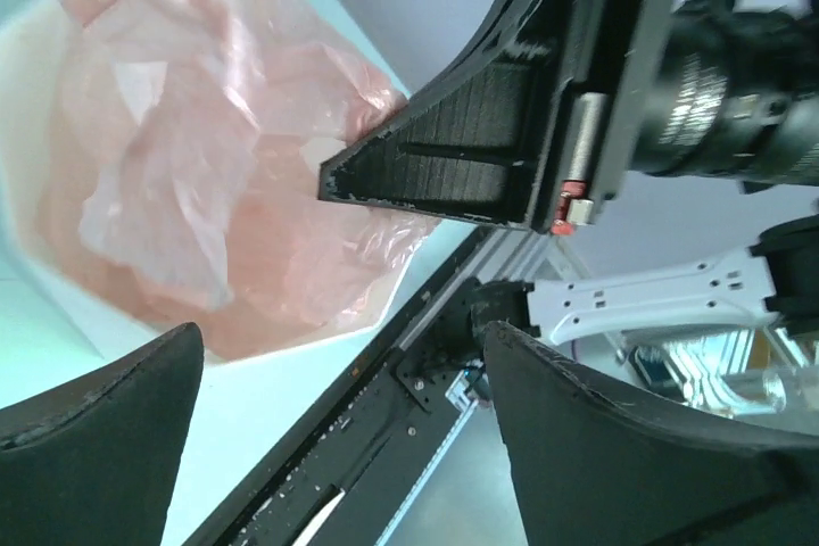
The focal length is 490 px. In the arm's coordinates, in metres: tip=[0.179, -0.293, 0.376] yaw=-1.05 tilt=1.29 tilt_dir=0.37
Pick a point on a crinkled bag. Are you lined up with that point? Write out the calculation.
Crinkled bag: at (276, 258)
Going straight down, the gripper lands at: (160, 422)
Offset right in the image ≈ -0.002 m
Offset up in the image ≈ 0.046 m
Image right, in the arm's axes = (cos(yaw), sin(yaw)) = (cos(-1.05), sin(-1.05)) = (0.498, -0.867)
Image up, in the arm's axes = (-sin(yaw), cos(yaw)) = (0.867, 0.498)
Move = offset right × image right + offset up × image up = -0.002 × (0.498, -0.867) + 0.046 × (0.867, 0.498) = (0.039, 0.025) m
Target = tip + move = (0.179, -0.293) + (0.039, 0.025) = (0.218, -0.268) m
Length of the move = √(0.039² + 0.025²) = 0.046 m
Lined up (within 0.02 m)? 0.046 ≥ 0.02, so no
